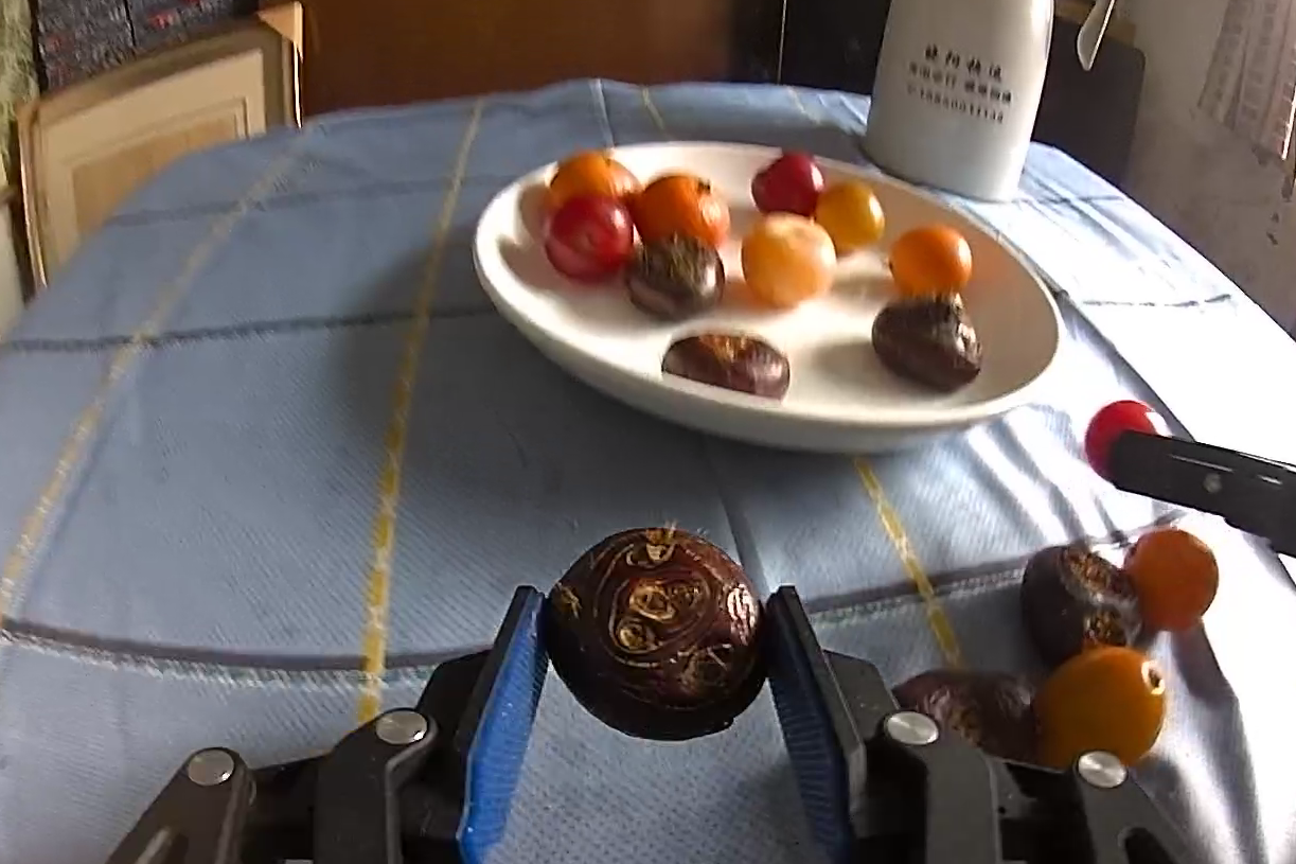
If an ultrasonic sensor beside the lens pinged both, which echo would return first: the dark fruit at <654, 615> or the white thermos jug at <960, 69>?

the dark fruit

If the dark fruit at <654, 615> and the white thermos jug at <960, 69> were lined up directly in front of the lens without changing how far each is from it, which would be at least partly hidden, the dark fruit at <654, 615> or the white thermos jug at <960, 69>?

the white thermos jug

To crop the white thermos jug at <960, 69> out of this picture while leaving the dark fruit at <654, 615> in, which edge, right or left, should the crop come from?

right

If you covered the half of the photo that doesn't show the part of the white plate at <849, 413>, which half would stay visible, right or left?

right

Sweeping across the image from its left edge, which of the white thermos jug at <960, 69> or the dark fruit at <654, 615> would the gripper draw level with first?

the dark fruit

Sweeping your gaze down the frame from its upper edge, which would you notice first, the white thermos jug at <960, 69> or the red fruit at <589, 232>?

the white thermos jug

